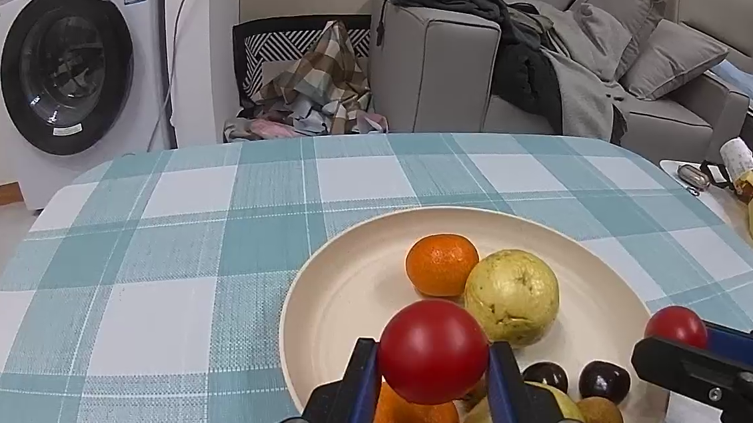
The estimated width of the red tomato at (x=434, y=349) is 30 mm.
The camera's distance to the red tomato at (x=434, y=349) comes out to 106 mm.
